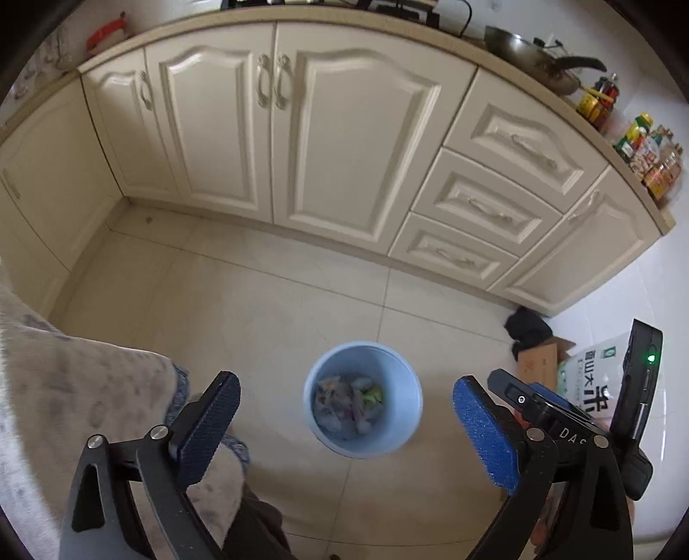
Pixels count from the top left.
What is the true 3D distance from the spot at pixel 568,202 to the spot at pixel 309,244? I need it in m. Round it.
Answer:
0.75
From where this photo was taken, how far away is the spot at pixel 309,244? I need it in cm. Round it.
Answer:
87
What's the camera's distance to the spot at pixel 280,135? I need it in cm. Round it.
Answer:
48
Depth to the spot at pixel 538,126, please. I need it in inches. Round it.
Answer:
12
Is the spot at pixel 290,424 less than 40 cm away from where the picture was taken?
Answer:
no
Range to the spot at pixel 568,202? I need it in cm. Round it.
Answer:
41
